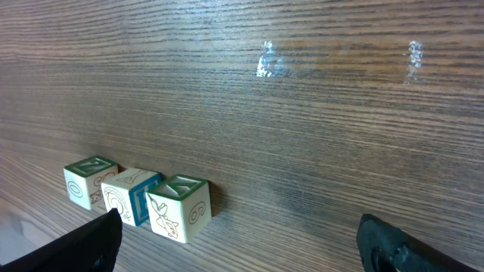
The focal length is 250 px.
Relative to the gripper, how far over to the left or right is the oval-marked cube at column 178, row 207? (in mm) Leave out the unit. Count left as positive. +36
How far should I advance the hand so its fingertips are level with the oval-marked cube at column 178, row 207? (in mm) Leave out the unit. 41
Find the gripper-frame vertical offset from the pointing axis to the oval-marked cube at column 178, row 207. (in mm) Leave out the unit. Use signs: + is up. -27
